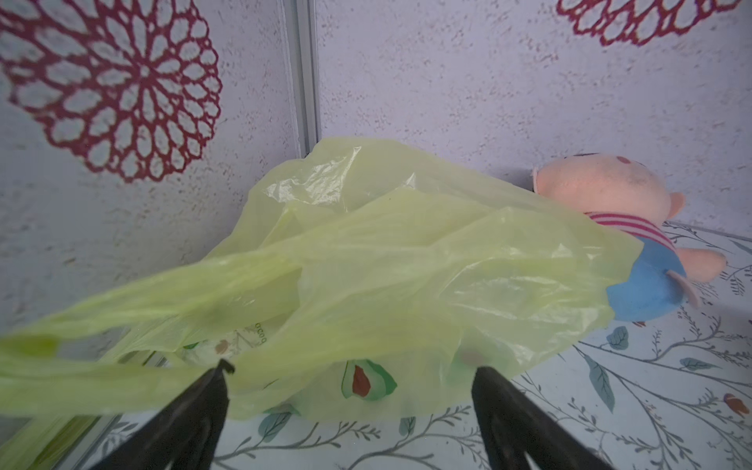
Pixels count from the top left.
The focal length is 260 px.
**Question:** How far does the arm still need to advance before the fingertips are even with the plush doll at (601,185) (millimeters)?
**Answer:** 158 mm

**Question:** Distance and direction, both horizontal and vertical, from the gripper's aim to the plush doll at (601,185) (millimeters)?
**Answer:** 212 mm to the right and 20 mm up

